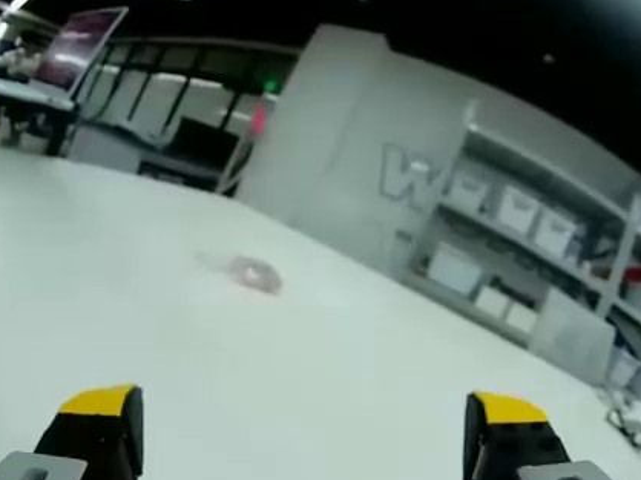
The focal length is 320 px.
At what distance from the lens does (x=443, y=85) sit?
8.929ft

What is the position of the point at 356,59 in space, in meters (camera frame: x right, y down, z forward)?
(0.378, -1.767, 2.816)

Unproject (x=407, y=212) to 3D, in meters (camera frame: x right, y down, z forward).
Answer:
(0.769, -0.244, 2.802)

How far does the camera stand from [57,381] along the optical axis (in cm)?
12.6

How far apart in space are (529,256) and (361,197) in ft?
5.381

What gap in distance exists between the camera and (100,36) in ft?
1.597

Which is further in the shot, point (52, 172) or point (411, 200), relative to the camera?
point (411, 200)

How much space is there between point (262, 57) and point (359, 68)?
1.515m

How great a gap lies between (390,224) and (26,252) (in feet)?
9.099

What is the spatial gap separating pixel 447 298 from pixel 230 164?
221.0cm

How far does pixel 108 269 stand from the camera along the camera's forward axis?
0.281 m

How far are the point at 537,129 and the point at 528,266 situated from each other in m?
1.293

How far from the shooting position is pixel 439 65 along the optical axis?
2.714m

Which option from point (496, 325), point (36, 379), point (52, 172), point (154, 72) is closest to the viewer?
point (36, 379)

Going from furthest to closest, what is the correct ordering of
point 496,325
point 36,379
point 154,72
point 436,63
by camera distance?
1. point 154,72
2. point 436,63
3. point 496,325
4. point 36,379

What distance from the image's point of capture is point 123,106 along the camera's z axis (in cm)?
411.5

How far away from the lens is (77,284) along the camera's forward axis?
22.4 cm

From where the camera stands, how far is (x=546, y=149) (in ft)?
8.020

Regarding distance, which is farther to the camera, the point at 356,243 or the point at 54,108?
the point at 356,243

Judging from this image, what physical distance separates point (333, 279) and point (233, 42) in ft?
13.213

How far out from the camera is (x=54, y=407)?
0.357ft

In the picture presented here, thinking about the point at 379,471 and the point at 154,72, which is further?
the point at 154,72

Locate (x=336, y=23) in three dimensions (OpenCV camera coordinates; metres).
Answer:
(0.210, -2.280, 2.879)
